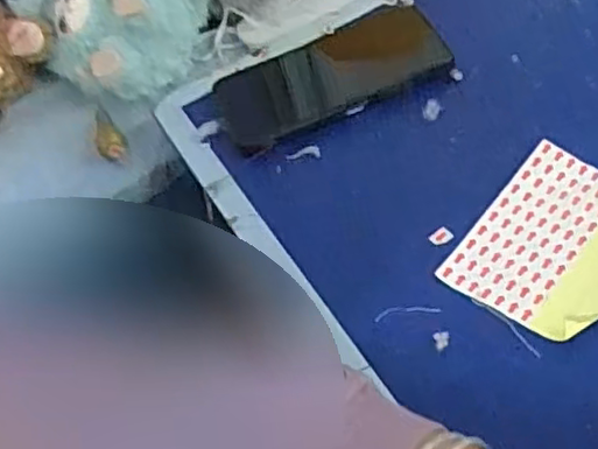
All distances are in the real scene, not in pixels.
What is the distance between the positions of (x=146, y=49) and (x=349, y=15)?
6.09 inches

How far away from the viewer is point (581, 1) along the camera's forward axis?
0.552m

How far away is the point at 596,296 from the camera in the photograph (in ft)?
1.285

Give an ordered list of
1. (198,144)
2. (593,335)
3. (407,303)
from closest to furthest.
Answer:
(593,335) < (407,303) < (198,144)

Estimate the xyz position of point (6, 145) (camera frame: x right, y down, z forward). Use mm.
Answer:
(-225, -61, 651)

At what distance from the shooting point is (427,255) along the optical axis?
17.60 inches

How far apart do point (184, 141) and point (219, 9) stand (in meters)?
0.153

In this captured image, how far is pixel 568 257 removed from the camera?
422 mm

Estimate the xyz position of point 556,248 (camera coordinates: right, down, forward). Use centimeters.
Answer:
(15.1, 1.4, 42.8)

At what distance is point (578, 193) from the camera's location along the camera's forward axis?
0.447m

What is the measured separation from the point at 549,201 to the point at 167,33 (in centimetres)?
32.9

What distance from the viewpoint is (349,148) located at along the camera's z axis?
20.40 inches

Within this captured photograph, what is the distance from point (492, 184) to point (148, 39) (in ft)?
0.962

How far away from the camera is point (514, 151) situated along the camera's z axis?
0.478 meters

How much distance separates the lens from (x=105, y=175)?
615 millimetres

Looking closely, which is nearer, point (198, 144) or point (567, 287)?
point (567, 287)

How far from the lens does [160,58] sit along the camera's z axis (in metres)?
0.607

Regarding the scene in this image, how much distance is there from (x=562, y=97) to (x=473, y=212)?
0.127 m

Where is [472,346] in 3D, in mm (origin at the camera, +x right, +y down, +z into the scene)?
(94, 67, 401)

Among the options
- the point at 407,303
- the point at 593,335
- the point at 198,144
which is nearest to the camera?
the point at 593,335

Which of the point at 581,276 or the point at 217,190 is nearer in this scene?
the point at 581,276

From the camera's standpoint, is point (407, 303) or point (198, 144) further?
point (198, 144)

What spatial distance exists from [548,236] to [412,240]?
0.083 metres
